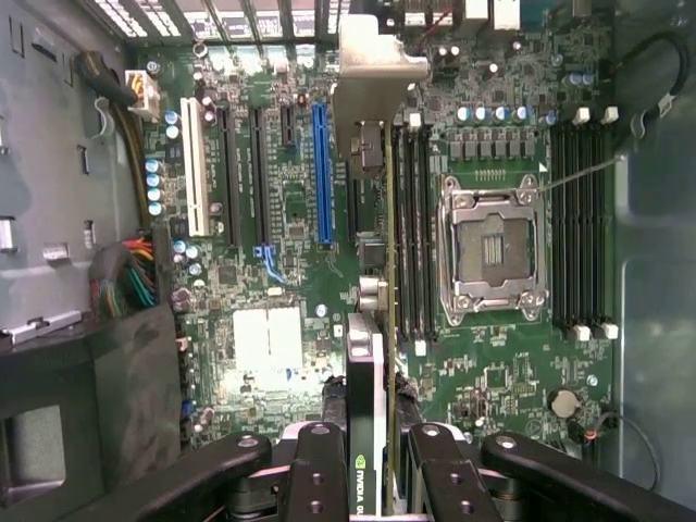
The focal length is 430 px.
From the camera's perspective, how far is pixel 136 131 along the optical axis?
0.879ft

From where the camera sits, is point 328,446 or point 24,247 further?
point 24,247

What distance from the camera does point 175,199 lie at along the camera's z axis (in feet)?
0.920

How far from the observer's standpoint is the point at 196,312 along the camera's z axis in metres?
0.287

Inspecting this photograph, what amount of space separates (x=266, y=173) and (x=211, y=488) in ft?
0.741

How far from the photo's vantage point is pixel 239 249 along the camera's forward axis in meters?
0.286

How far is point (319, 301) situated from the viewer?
0.961 ft

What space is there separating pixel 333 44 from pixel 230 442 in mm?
262

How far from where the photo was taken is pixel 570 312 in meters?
0.301

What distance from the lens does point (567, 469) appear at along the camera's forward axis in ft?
0.288

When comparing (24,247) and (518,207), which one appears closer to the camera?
(24,247)

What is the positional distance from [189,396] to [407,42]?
0.277 meters

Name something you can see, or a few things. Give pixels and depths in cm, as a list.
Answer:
- empty CPU socket (489, 251): 29.6 cm
- gpu (368, 365): 13.1 cm

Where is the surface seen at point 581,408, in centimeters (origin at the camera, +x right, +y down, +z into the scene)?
(17.0, 10.3, 30.8)

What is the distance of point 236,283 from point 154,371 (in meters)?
0.079

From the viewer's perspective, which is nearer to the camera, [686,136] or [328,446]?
[328,446]

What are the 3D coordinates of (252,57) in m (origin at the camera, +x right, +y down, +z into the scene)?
(-0.062, -0.137, 0.278)

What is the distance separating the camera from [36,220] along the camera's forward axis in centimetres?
18.0
